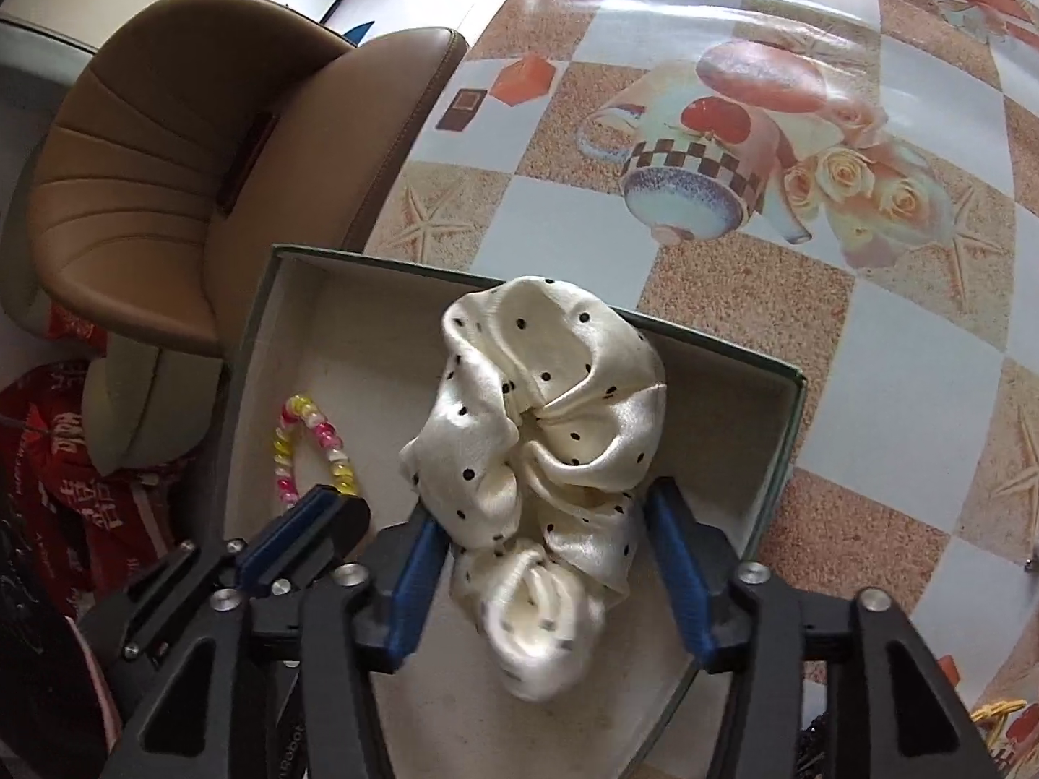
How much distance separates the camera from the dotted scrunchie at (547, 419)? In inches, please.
Depth: 4.1 inches.

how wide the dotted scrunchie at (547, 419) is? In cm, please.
I'd estimate 6.2 centimetres.

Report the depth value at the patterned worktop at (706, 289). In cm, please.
The depth is 13.4 centimetres.

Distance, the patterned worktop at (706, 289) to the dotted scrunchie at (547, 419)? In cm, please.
Roughly 7.0 centimetres.

